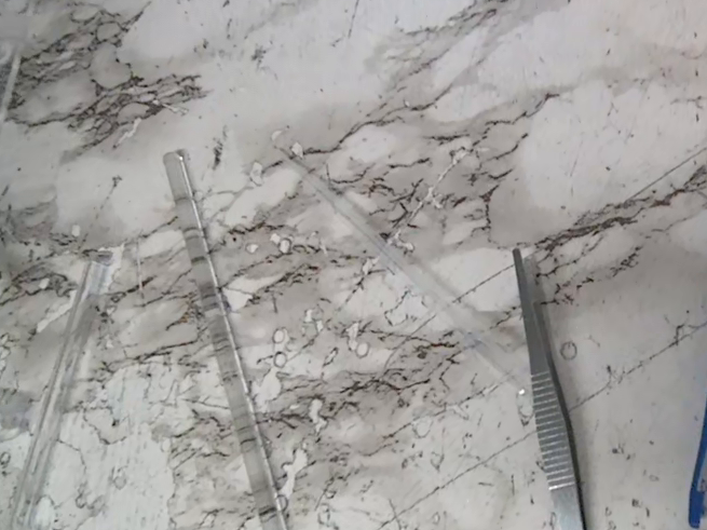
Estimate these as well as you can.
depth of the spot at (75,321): 333 millimeters
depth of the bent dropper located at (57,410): 325 millimeters
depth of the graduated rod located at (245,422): 278 millimeters
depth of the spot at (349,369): 264 millimeters
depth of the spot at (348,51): 301 millimeters
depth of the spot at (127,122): 350 millimeters
